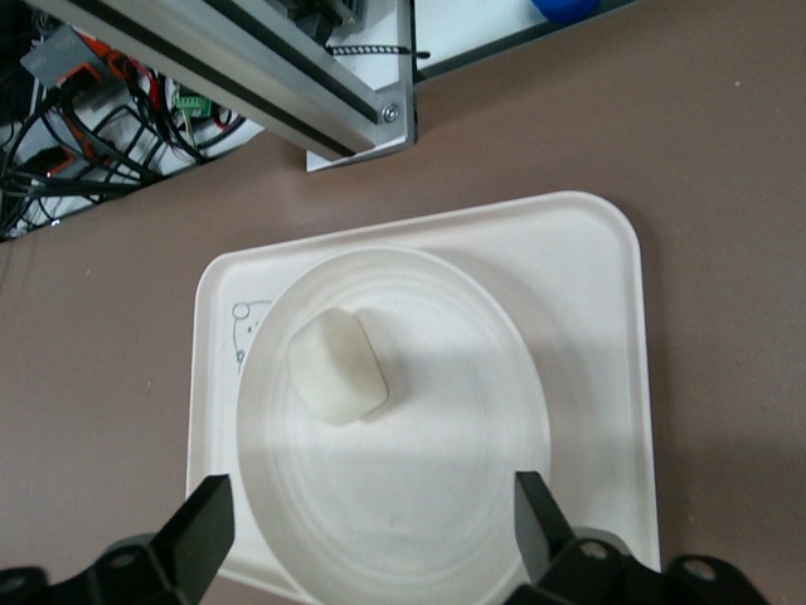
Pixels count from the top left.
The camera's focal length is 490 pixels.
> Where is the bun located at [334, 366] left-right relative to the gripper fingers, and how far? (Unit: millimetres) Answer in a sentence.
Taken left-right from the claw, the bun located at [334, 366] is located 26 mm to the left.
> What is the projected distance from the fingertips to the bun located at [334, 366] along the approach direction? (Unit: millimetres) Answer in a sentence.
The gripper's remaining advance to be level with the bun located at [334, 366] is 98 mm.
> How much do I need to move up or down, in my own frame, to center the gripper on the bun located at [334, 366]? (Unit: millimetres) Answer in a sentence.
For the arm to point straight at the bun located at [334, 366], its up/down shift in the gripper's own frame is 16 mm up.
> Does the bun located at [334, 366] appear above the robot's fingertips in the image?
Yes.
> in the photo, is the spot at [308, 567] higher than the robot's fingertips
No.
